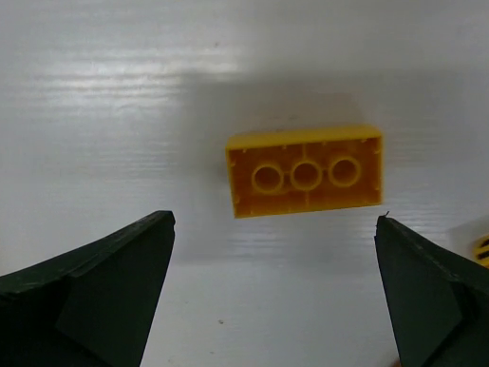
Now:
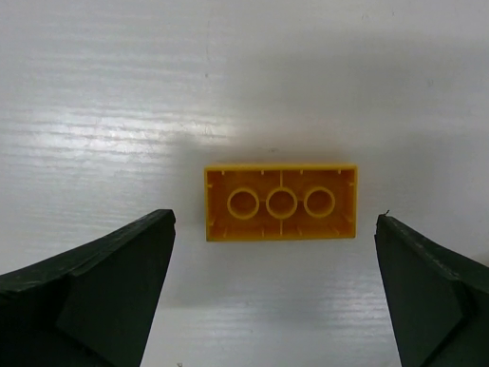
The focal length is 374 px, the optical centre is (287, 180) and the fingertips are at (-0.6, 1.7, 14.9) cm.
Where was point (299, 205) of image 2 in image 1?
[324, 176]
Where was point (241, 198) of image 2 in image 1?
[265, 173]
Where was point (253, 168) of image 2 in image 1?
[275, 144]
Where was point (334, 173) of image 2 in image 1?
[358, 142]
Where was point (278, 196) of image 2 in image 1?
[302, 168]
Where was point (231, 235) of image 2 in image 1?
[258, 211]
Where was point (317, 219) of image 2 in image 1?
[343, 188]
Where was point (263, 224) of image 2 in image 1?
[289, 198]
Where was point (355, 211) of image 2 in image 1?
[381, 178]
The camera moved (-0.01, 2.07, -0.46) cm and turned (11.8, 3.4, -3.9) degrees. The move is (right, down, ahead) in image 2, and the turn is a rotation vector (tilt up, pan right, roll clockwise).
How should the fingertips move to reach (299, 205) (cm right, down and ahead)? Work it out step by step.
Match in image 1: (324, 176)
Lens distortion: small
Without the rotation = (324, 176) rotated by (-11.8, -3.4, 3.9) degrees = (300, 256)
Disparity in y = 256 − 205 = 51 px
Pixels from centre = 256 − 180 = 76 px
Depth = (focal length × move down − pixels from centre × move ahead) ÷ disparity = (374 × 2.07 − 76 × (-0.46)) ÷ 51 = (774.18 − (-34.96)) ÷ 51 = 809.14 ÷ 51 = 15.9 cm
Right of the camera = (x − centre x) × depth ÷ focal length = (299 − 287) × 15.9 ÷ 374 = 0.5 cm
Down from the camera = (y − centre y) × depth ÷ focal length = (205 − 180) × 15.9 ÷ 374 = 1.1 cm
From the fingertips = (right, down, depth) − fingertips = (0.5, 1.1, 15.9) − (-0.6, 1.7, 14.9) = (1.1, -0.6, 1.0) cm
If I closed now, would that point be between the fingertips? maybe
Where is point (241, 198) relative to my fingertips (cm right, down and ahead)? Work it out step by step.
Match in image 1: (265, 173)
Lens distortion: small
Without the rotation = (265, 173) rotated by (-11.8, -3.4, 3.9) degrees = (240, 249)
Disparity in y = 249 − 198 = 51 px
Pixels from centre = 249 − 180 = 69 px
Depth = (focal length × move down − pixels from centre × move ahead) ÷ disparity = (374 × 2.07 − 69 × (-0.46)) ÷ 51 = (774.18 − (-31.74)) ÷ 51 = 805.92 ÷ 51 = 15.8 cm
Right of the camera = (x − centre x) × depth ÷ focal length = (241 − 287) × 15.8 ÷ 374 = -1.9 cm
Down from the camera = (y − centre y) × depth ÷ focal length = (198 − 180) × 15.8 ÷ 374 = 0.8 cm
From the fingertips = (right, down, depth) − fingertips = (-1.9, 0.8, 15.8) − (-0.6, 1.7, 14.9) = (-1.3, -0.9, 0.9) cm
If I closed now, would that point be between the fingertips? maybe
